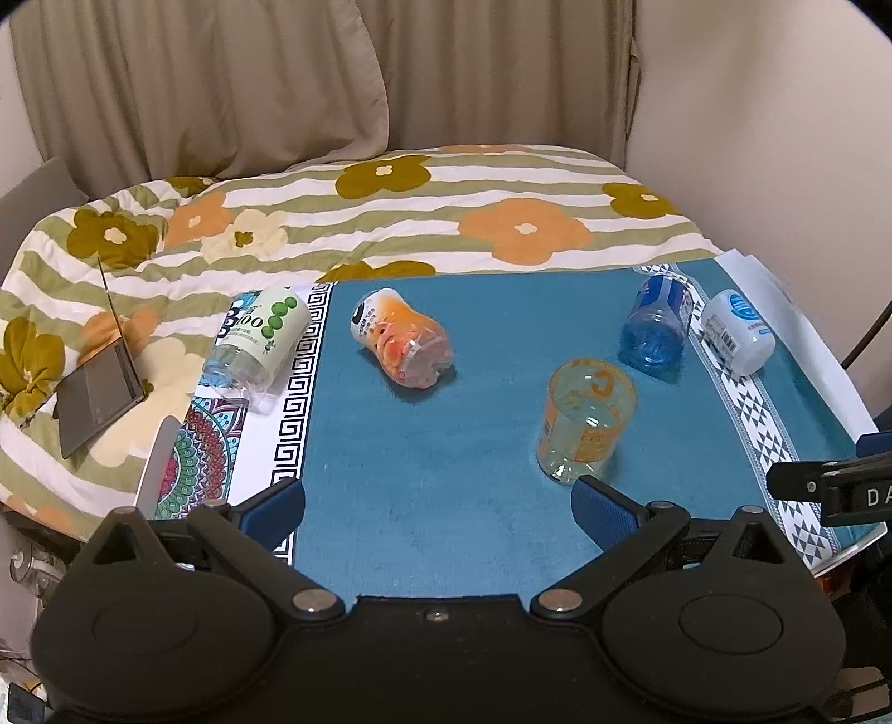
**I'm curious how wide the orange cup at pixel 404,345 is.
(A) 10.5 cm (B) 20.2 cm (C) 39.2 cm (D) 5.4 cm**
D

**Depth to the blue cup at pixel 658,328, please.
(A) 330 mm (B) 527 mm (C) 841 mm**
A

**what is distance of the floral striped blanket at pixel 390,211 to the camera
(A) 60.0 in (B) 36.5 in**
B

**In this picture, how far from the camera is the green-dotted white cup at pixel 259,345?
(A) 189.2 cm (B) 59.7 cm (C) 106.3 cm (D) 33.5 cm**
D

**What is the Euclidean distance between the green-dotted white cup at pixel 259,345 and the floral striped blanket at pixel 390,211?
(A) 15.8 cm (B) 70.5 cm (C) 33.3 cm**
B

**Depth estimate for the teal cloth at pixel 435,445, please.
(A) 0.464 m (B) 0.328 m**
B

